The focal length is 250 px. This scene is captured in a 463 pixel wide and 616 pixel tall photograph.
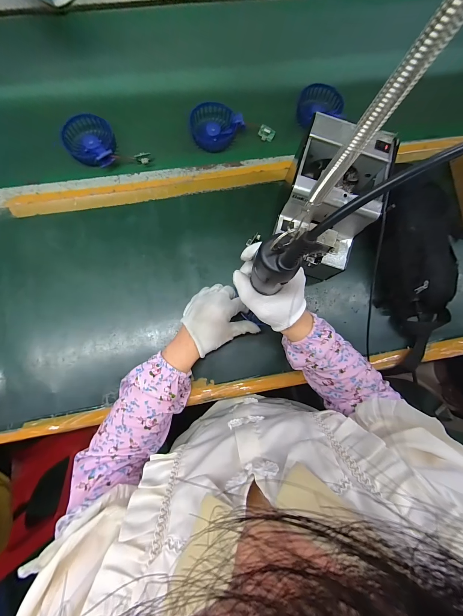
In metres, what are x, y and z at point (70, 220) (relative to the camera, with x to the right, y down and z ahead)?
(-0.291, -0.159, 0.458)

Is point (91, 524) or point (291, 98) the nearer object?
point (91, 524)

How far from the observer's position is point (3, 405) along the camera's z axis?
41.0cm

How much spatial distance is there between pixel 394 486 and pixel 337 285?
1.039 feet

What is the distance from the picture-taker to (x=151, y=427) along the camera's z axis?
1.205 feet

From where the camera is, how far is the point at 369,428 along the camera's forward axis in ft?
1.008

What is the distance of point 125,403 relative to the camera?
0.372 m

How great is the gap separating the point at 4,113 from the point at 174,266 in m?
0.459

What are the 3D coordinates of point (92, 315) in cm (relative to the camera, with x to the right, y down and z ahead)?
(-24.0, 1.3, 43.8)

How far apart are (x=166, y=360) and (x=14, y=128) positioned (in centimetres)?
55.8

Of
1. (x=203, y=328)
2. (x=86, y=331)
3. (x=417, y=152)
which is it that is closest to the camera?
(x=203, y=328)

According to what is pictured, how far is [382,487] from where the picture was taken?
220 millimetres

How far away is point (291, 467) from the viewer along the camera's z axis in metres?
0.250

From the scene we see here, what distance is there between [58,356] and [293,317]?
38.9cm

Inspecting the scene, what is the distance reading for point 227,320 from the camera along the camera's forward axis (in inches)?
15.11

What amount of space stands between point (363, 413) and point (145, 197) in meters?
0.490

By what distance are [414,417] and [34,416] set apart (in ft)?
1.771

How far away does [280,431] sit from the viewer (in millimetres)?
303

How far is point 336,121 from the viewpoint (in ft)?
1.105

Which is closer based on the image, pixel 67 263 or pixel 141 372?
pixel 141 372

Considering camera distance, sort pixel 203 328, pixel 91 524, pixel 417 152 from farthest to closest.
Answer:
pixel 417 152 → pixel 203 328 → pixel 91 524

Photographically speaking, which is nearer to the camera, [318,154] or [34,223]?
[318,154]

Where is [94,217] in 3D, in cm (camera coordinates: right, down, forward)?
(-24.9, -16.5, 46.0)
